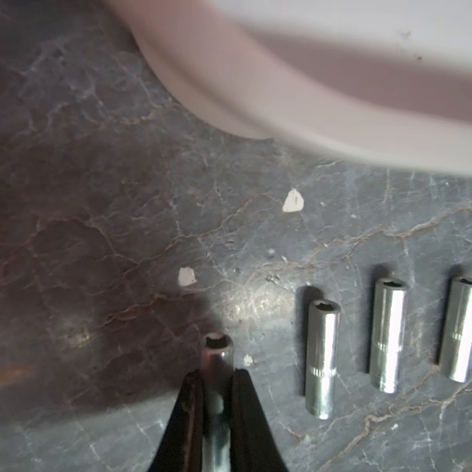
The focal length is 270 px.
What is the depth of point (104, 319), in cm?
9.5
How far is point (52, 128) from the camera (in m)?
0.081
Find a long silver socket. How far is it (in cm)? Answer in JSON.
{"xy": [323, 308], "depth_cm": 10.5}
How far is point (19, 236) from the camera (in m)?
0.085
